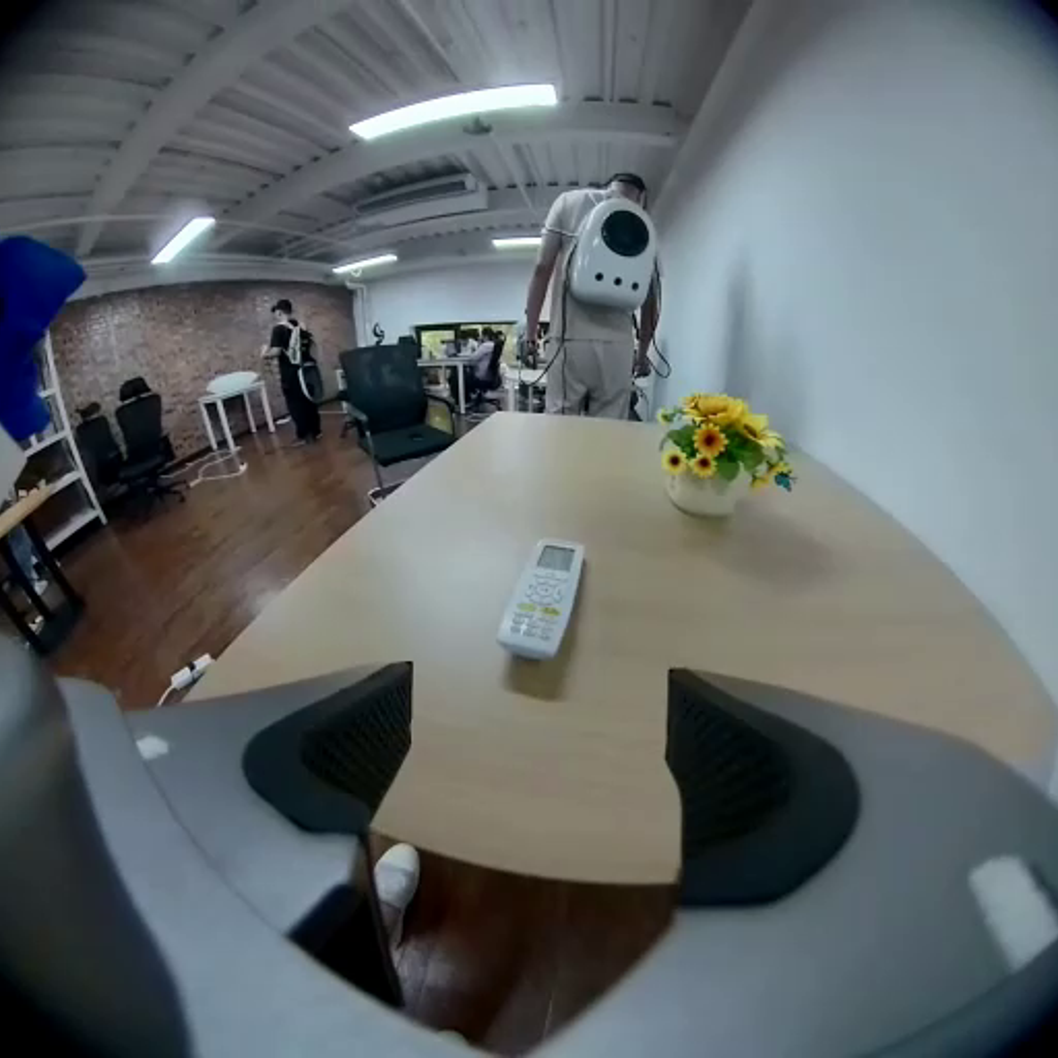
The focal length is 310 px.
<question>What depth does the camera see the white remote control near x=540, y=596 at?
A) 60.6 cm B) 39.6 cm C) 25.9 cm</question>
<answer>C) 25.9 cm</answer>
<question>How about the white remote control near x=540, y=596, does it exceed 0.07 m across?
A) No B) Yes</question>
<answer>A) No</answer>
